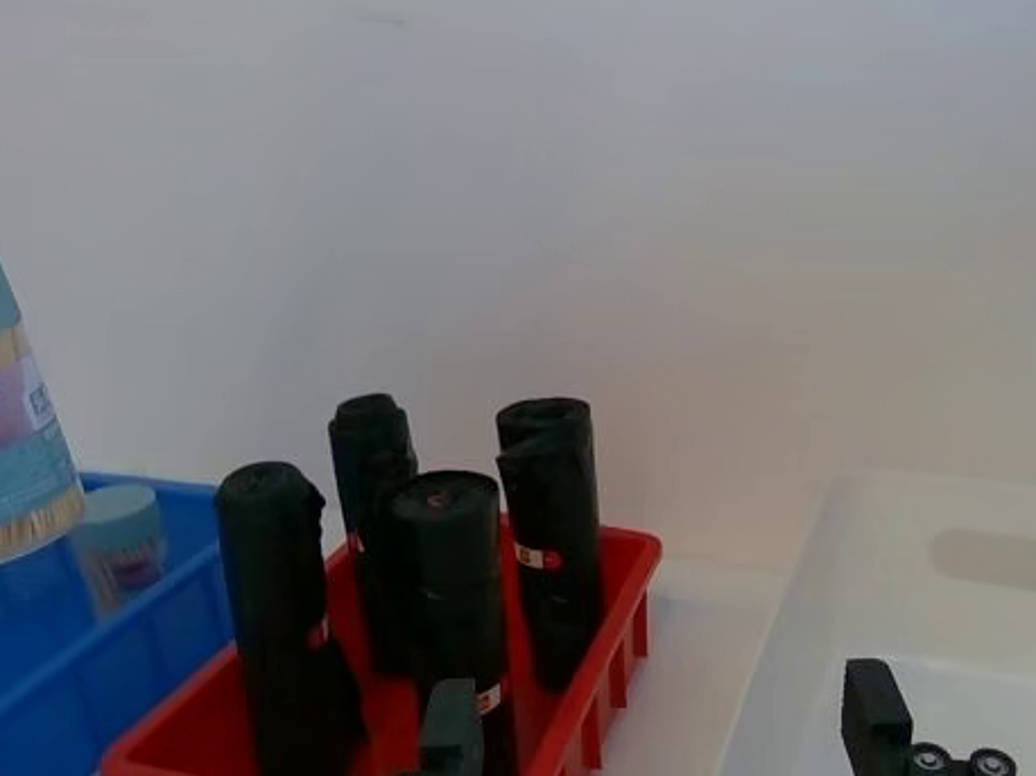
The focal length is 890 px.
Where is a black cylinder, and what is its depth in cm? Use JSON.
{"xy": [306, 713], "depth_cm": 39.9}
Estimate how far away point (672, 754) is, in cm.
45.3
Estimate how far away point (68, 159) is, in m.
0.646
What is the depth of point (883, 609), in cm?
50.6
